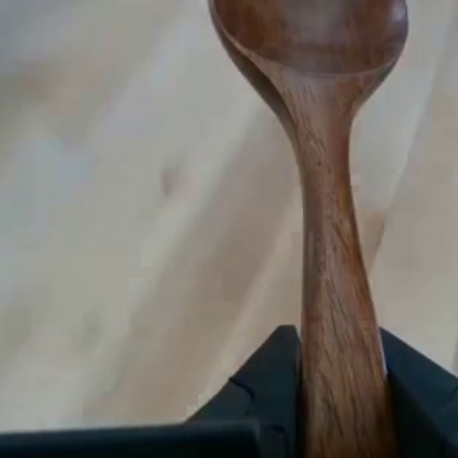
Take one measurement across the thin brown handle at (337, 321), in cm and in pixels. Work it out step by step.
Real size ≈ 1.4 cm
Endpoints: (301, 322), (375, 320)
Size in pixels = √((375 − 301)² + (322 − 320)²) = 74 px
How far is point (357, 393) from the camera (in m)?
0.08
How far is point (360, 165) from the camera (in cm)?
22.8
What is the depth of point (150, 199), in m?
0.20
